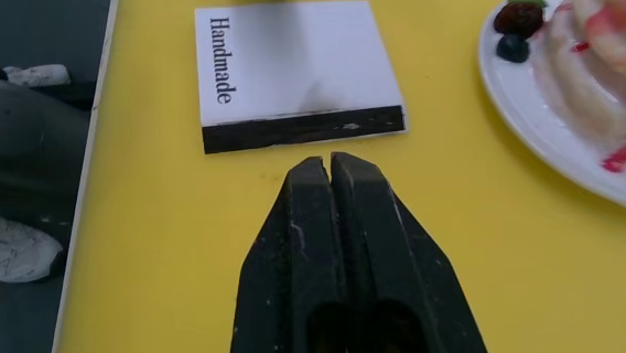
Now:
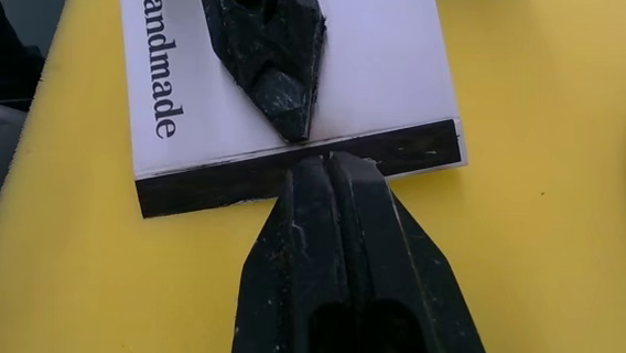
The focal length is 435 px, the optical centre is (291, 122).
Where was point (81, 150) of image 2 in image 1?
[155, 57]
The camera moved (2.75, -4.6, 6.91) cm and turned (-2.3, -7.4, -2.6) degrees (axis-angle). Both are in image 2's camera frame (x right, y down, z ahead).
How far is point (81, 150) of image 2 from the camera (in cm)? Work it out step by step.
Same point in image 1: (155, 57)
Lens distortion: small
Without the rotation = (155, 57) rotated by (2.3, 7.4, 2.6) degrees = (217, 37)
Shift in x = 217 - 81 = 136 px
Pixels from centre = 217 - 291 = -74 px
Depth = (focal length * move right - pixels from centre * move ahead) / shift = (435 * 2.75 - (-74) * 6.91) / 136 = (1196.25 - (-511.34)) / 136 = 1707.59 / 136 = 12.6 cm
